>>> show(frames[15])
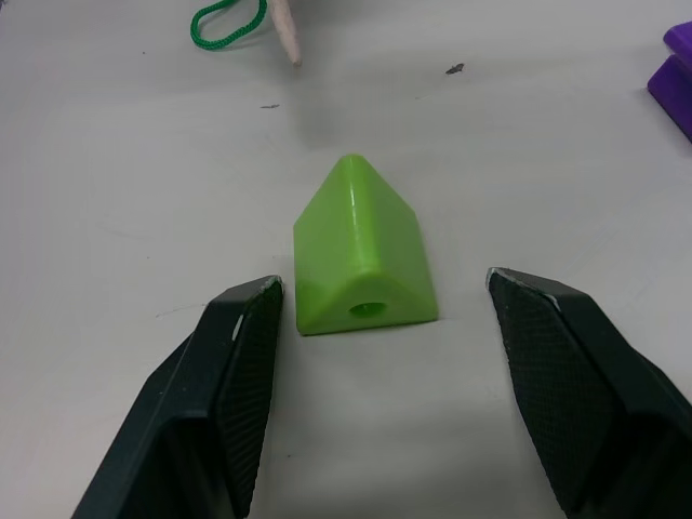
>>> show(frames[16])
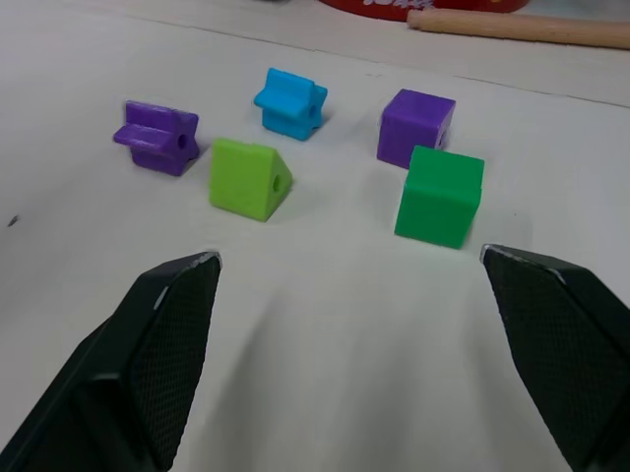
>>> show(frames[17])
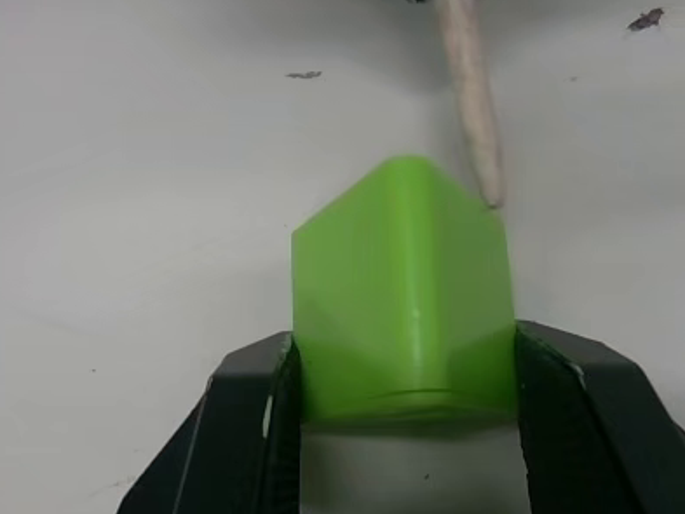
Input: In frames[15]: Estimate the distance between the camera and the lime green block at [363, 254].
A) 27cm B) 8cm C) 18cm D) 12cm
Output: B)
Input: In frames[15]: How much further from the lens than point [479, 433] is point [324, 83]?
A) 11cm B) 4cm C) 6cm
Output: C)
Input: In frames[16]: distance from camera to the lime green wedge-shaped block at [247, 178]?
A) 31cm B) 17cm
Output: B)
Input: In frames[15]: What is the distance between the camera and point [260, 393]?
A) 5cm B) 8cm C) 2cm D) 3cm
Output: B)
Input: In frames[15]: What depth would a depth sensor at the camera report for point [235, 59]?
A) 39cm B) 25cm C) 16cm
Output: C)
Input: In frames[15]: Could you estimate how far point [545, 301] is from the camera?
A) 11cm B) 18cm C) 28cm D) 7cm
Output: D)
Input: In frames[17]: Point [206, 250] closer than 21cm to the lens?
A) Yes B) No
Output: A)
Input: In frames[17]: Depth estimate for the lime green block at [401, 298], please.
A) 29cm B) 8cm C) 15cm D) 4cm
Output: B)
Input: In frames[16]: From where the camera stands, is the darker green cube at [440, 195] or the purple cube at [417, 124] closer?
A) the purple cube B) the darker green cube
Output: B)
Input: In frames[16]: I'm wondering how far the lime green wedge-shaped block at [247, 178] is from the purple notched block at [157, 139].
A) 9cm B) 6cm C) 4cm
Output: B)
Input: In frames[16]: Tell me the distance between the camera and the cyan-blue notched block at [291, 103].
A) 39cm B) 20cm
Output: B)
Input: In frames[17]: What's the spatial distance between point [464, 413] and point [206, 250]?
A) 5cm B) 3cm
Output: A)
